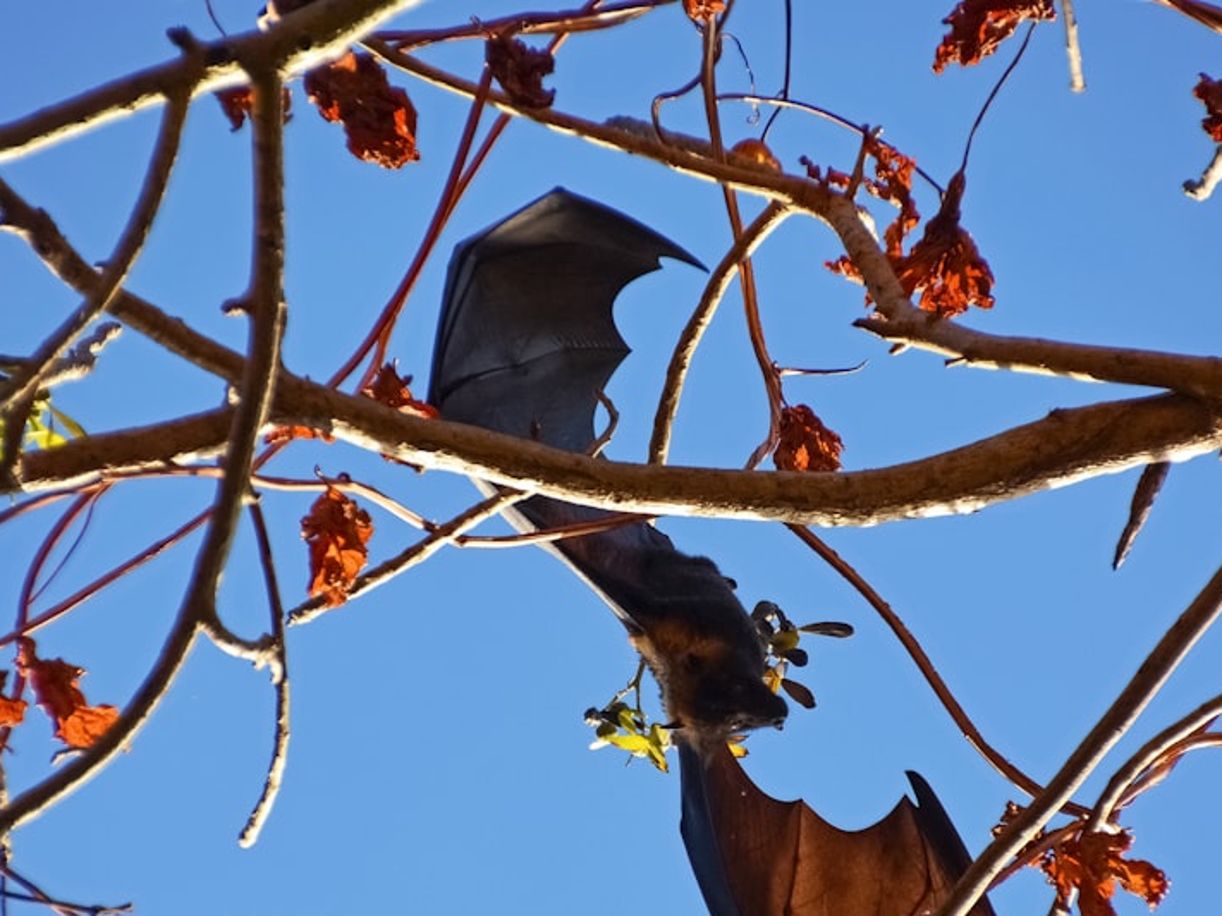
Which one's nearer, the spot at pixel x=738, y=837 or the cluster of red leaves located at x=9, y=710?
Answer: the cluster of red leaves located at x=9, y=710
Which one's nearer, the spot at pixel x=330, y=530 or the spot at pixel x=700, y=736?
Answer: the spot at pixel x=330, y=530
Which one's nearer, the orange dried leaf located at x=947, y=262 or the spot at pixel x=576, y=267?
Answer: the orange dried leaf located at x=947, y=262
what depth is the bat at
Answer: approximately 1.59 meters
